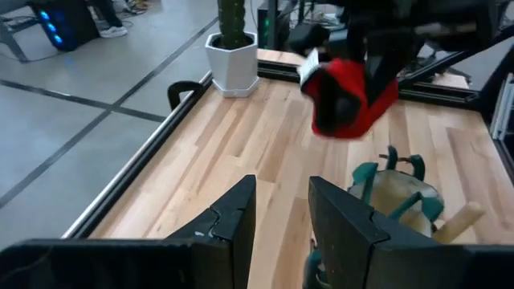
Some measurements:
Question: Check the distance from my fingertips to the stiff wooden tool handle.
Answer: 30.6 centimeters

